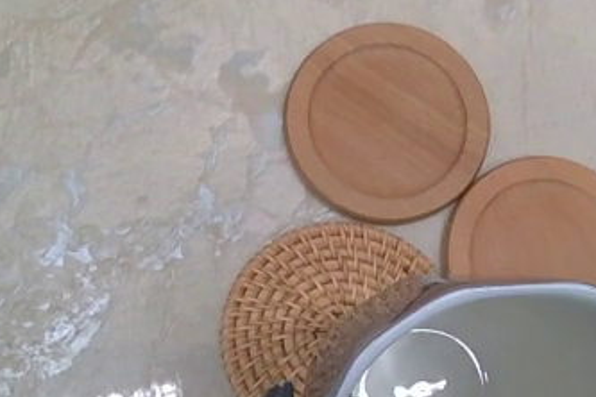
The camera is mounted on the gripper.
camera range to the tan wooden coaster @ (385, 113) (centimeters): 30.4
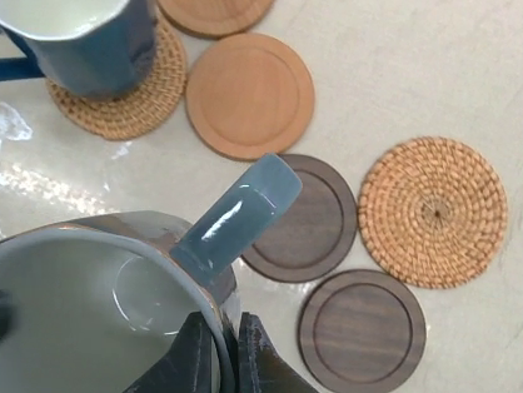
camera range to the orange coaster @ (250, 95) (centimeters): 34.4
